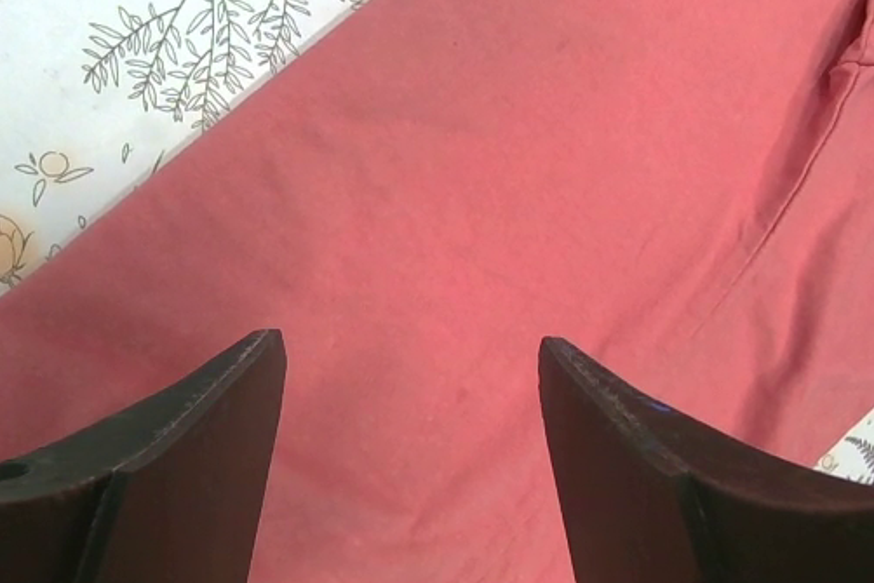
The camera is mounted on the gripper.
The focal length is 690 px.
what sideways move puts the gripper in line with the fabric at (658,126) in m? Use a full sentence. The lateral shift required before the jaws line up with the fabric at (658,126) is 0.099 m right.
How far ahead, along the approach direction, is the fabric at (658,126) from the gripper fingers in m? Use a full sentence. The forward offset of the fabric at (658,126) from the gripper's fingertips along the approach axis is 0.138 m.
